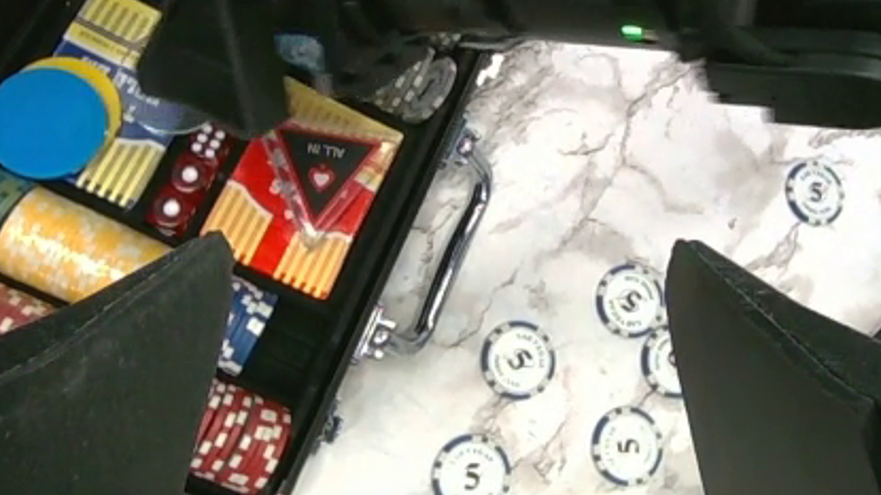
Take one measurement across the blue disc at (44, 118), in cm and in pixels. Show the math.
True size ≈ 5.0 cm
Opposite edges: (44, 69), (44, 179)
Apparent size = 179 - 69 = 110 px
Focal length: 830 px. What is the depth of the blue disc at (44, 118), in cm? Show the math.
Depth = focal length * true size / apparent size = 830 * 5.0 / 110 = 37.7 cm
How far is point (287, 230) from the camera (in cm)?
39.1
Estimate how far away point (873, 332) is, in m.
0.50
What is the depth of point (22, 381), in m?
0.08
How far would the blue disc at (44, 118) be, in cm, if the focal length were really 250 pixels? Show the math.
Depth = focal length * true size / apparent size = 250 * 5.0 / 110 = 11.4 cm
